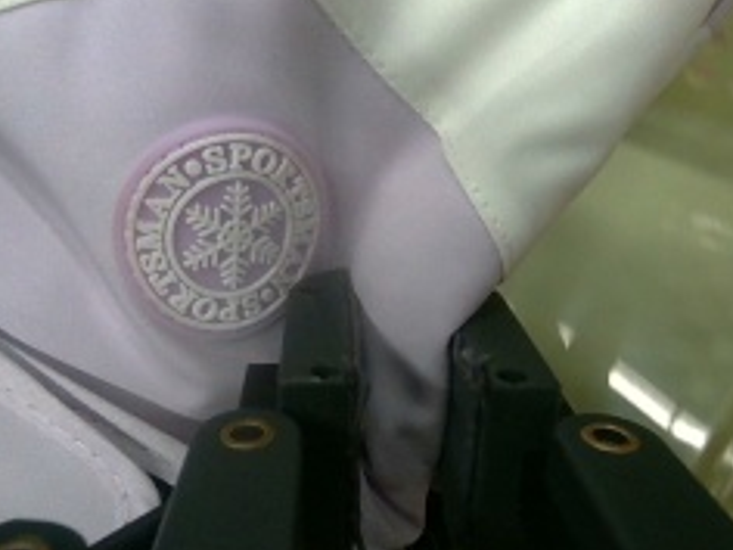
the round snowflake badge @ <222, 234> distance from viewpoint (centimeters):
8.4
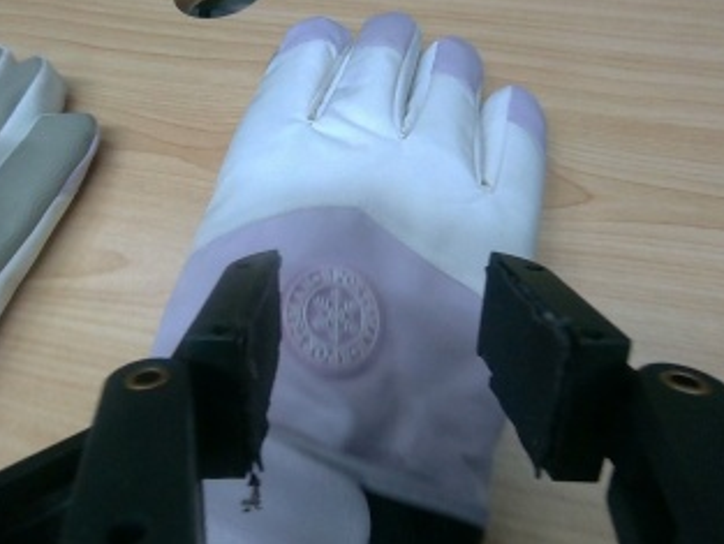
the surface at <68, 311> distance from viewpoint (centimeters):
17.6
